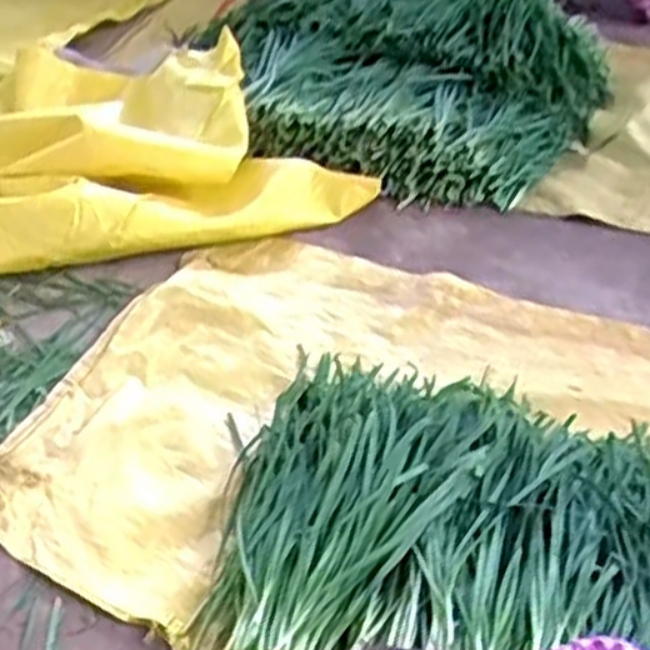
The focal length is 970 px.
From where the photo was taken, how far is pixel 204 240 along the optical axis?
124.8cm

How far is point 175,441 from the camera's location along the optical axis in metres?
0.981

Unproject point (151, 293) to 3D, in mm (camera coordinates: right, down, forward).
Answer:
(-207, -38, 1150)

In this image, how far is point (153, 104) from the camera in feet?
4.529

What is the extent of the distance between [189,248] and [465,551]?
0.607 metres

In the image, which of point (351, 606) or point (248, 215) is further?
point (248, 215)

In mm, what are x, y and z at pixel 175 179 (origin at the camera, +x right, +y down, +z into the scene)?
(-190, -184, 1234)

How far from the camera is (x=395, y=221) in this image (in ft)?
4.240

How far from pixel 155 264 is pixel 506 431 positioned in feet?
1.672

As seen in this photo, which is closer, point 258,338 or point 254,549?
point 254,549

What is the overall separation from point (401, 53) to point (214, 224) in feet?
1.233

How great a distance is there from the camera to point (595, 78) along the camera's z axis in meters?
1.473

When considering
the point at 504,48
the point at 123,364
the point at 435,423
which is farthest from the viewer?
the point at 504,48

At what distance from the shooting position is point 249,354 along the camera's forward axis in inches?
42.90

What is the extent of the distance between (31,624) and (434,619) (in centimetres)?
36.1

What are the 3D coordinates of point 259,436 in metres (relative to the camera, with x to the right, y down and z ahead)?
(-0.066, 0.113, 0.966)

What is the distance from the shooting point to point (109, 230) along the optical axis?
1176 mm

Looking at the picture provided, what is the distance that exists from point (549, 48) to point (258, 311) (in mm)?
590

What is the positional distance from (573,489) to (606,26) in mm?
1039

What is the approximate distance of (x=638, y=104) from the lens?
1.407 m

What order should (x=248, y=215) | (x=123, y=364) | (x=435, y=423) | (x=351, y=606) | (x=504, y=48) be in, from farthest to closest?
(x=504, y=48) > (x=248, y=215) > (x=123, y=364) > (x=435, y=423) > (x=351, y=606)

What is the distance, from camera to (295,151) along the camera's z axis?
4.414 feet

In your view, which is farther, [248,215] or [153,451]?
[248,215]
